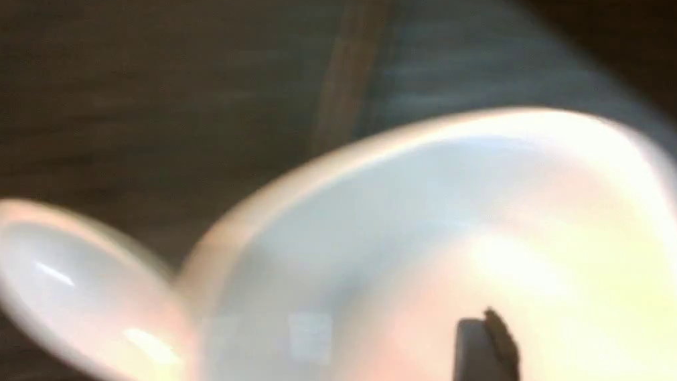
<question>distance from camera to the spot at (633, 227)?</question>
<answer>Approximately 0.176 m.</answer>
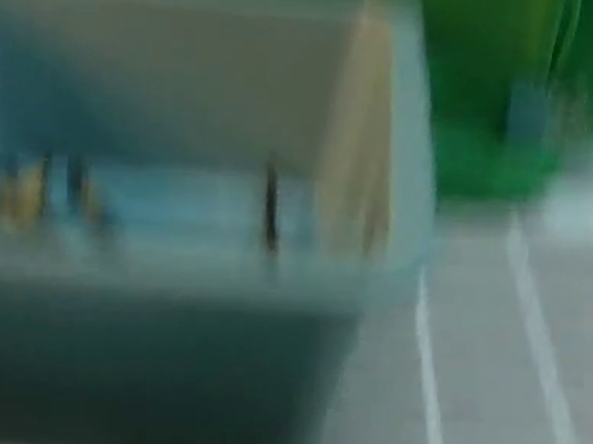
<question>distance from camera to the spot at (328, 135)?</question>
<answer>Approximately 0.671 m.</answer>
